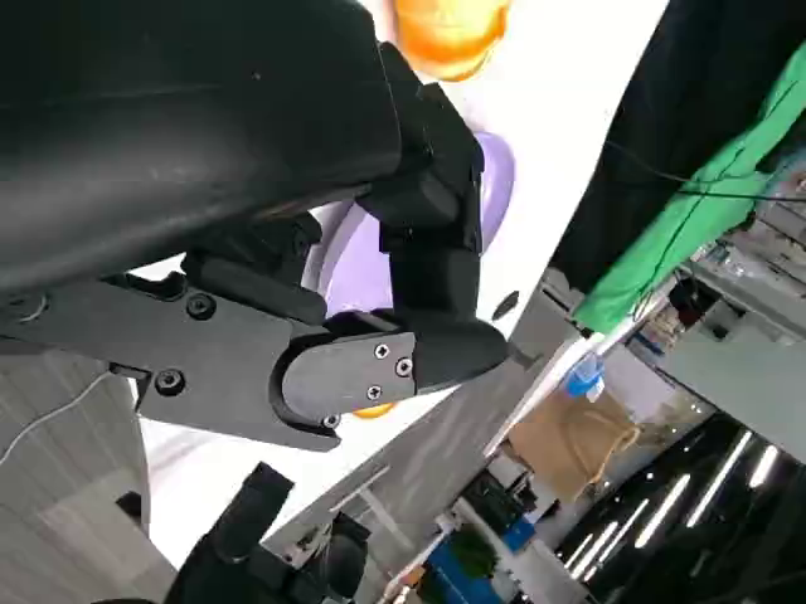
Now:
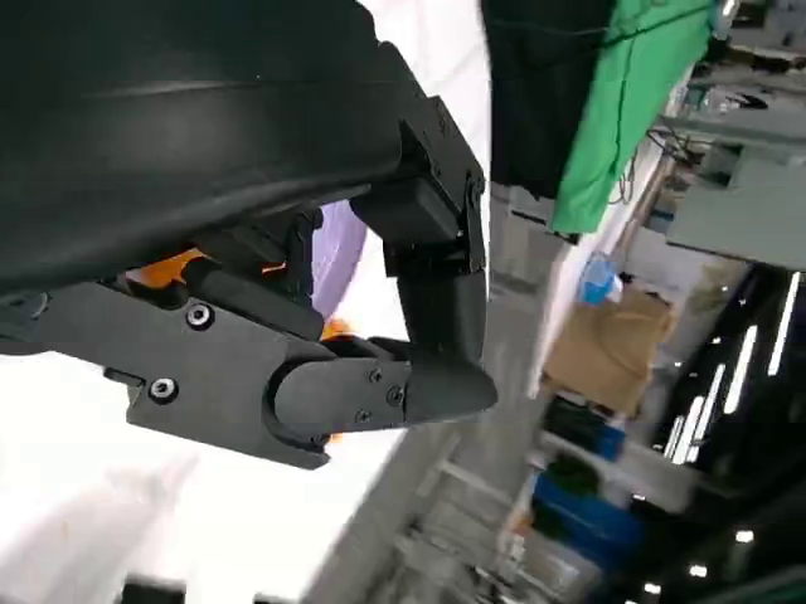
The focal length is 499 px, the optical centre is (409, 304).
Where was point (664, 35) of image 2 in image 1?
[723, 200]
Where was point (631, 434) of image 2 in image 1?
[539, 533]
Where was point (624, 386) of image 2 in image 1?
[571, 478]
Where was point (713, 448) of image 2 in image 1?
[607, 576]
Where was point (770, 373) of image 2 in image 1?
[688, 523]
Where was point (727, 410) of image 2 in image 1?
[636, 544]
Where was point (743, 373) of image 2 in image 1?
[663, 514]
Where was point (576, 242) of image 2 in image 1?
[587, 336]
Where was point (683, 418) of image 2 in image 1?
[594, 536]
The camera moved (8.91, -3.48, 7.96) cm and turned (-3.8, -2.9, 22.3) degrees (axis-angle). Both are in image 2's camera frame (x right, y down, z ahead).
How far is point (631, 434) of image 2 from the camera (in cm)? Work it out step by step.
Match in image 1: (539, 533)
Lens distortion: small
With the camera's turn undone = (539, 533) rotated by (3.8, 2.9, -22.3) degrees = (633, 429)
Parallax in y = 429 - 434 = -5 px, too small to triangulate
Estimated depth ≈ 531.4 cm
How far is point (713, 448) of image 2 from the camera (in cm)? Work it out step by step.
Match in image 1: (607, 576)
Lens distortion: small
With the camera's turn undone = (607, 576) rotated by (3.8, 2.9, -22.3) degrees = (713, 443)
Parallax in y = 443 - 448 = -5 px, too small to triangulate
Estimated depth ≈ 485.6 cm
